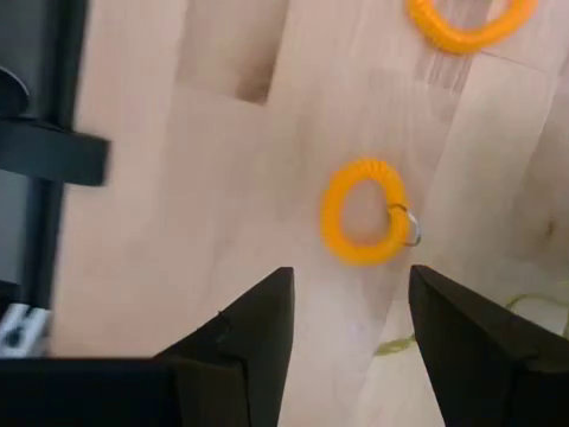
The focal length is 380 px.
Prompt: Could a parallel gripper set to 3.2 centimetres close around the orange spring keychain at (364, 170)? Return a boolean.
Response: False

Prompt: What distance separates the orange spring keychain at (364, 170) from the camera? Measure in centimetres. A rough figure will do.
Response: I'd say 20 centimetres.

